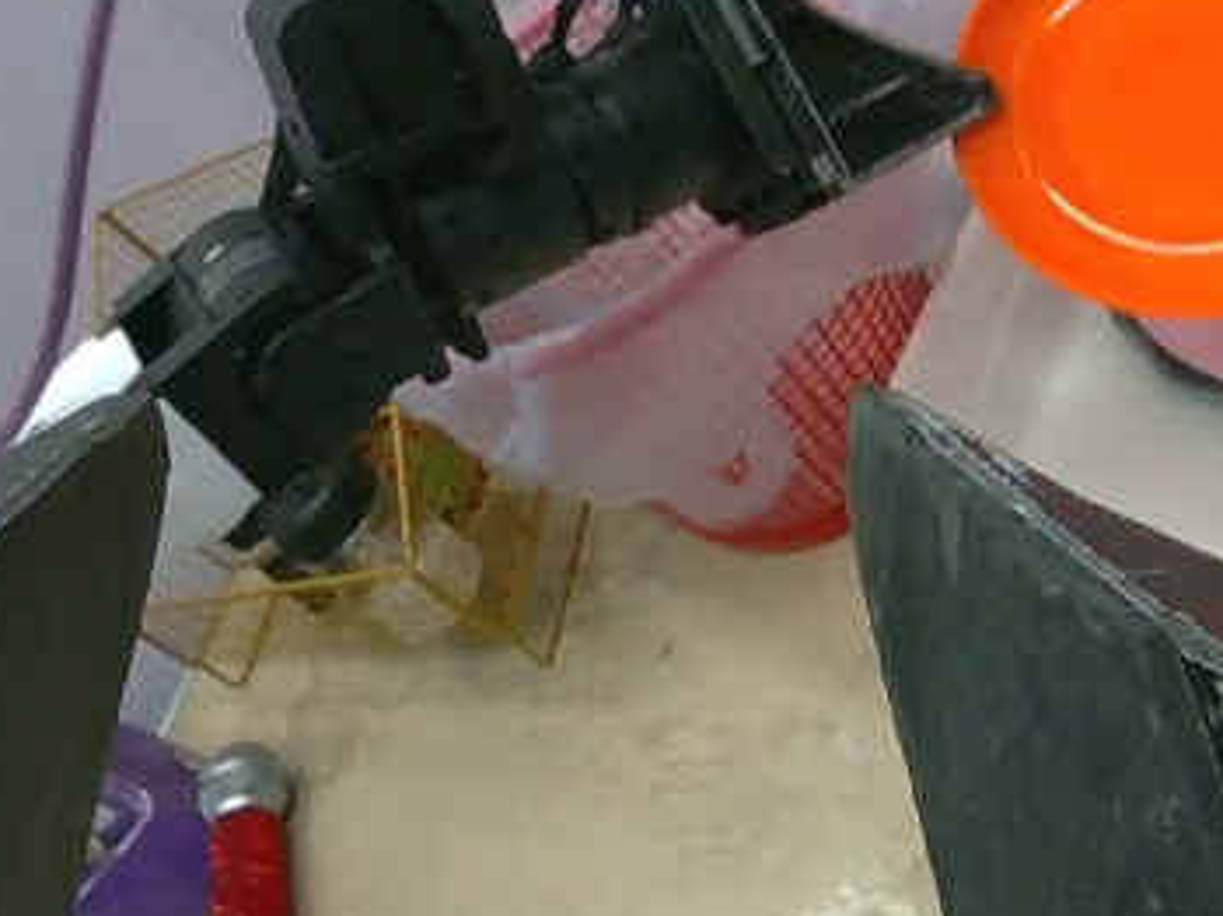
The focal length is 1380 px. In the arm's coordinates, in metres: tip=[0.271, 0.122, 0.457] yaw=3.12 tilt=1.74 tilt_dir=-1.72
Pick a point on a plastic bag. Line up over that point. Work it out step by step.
Plastic bag: pixel (679, 372)
Where the gripper would land: below the picture
Offset right in the picture ≈ -0.104 m
Offset up in the picture ≈ 0.279 m
Picture right, in the arm's axes = (cos(yaw), sin(yaw)) = (cos(3.12), sin(3.12)) = (-1.000, 0.022)
Picture up, in the arm's axes = (-sin(yaw), cos(yaw)) = (-0.022, -1.000)
Move = offset right × picture right + offset up × picture up = -0.104 × (-1.000, 0.022) + 0.279 × (-0.022, -1.000) = (0.098, -0.281) m
Target = tip + move = (0.271, 0.122) + (0.098, -0.281) = (0.369, -0.159) m
Distance to move = √(0.098² + (-0.281)²) = 0.298 m
Lined up to begin with (within 0.02 m)? 0.298 ≥ 0.02, so no
